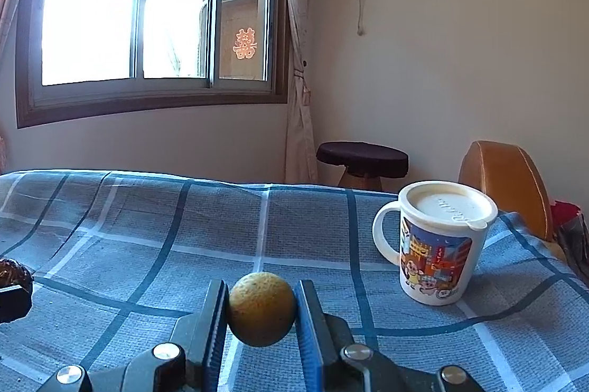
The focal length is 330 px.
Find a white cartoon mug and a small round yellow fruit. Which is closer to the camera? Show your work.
White cartoon mug: pixel (437, 244), depth ≈ 24.1 cm
Small round yellow fruit: pixel (261, 309), depth ≈ 10.3 cm
Comparison: 10.3 < 24.1
Closer: small round yellow fruit
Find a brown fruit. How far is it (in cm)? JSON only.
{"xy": [3, 273], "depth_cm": 14.5}
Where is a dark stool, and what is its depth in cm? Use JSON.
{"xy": [363, 156], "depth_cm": 185.7}
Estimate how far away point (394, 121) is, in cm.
217.8
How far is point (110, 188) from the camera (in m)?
0.418
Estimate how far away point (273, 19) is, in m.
2.067
